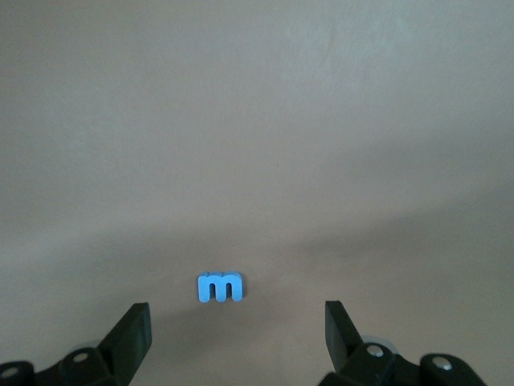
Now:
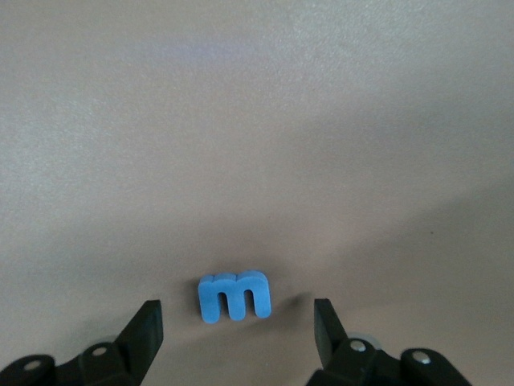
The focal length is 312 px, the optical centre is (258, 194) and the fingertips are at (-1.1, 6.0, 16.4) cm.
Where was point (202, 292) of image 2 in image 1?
[200, 281]
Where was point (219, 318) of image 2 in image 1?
[210, 298]
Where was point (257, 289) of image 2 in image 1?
[235, 283]
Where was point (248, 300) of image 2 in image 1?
[228, 289]
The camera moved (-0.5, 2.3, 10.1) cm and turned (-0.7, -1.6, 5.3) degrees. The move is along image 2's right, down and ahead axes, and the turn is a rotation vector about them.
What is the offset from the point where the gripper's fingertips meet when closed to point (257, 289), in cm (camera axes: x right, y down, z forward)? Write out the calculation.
Same point in image 1: (235, 283)
Lens distortion: small
Without the rotation = (235, 283) rotated by (0.7, 1.6, -5.3) degrees = (252, 280)
Disparity in y = 280 - 289 = -9 px, too small to triangulate
Depth by eye ~ 16.0 cm
Right of the camera = (x - centre x) * depth / focal length = (257 - 258) * 16.0 / 312 = -0.1 cm
Down from the camera = (y - centre y) * depth / focal length = (289 - 194) * 16.0 / 312 = 4.9 cm
Offset = (right, down, depth) - fingertips = (-0.1, 4.9, 16.0) - (-1.1, 6.0, 16.4) = (1.0, -1.1, -0.4) cm
Between the fingers? maybe
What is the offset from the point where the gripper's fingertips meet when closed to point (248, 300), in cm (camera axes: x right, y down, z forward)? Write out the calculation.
Same point in image 1: (228, 289)
Lens distortion: small
Without the rotation = (228, 289) rotated by (0.7, 1.6, -5.3) degrees = (246, 287)
Disparity in y = 287 - 300 = -13 px
Pixels from centre = 287 - 194 = 93 px
Depth = (focal length * move down - pixels from centre * move ahead) / disparity = (312 * 2.3 - 93 * 10.1) / (-13) = (717.6 - 939.3) / (-13) = -221.7 / (-13) = 17.1 cm
Right of the camera = (x - centre x) * depth / focal length = (248 - 258) * 17.1 / 312 = -0.5 cm
Down from the camera = (y - centre y) * depth / focal length = (300 - 194) * 17.1 / 312 = 5.8 cm
Offset = (right, down, depth) - fingertips = (-0.5, 5.8, 17.1) - (-1.1, 6.0, 16.4) = (0.6, -0.2, 0.7) cm
Between the fingers? maybe
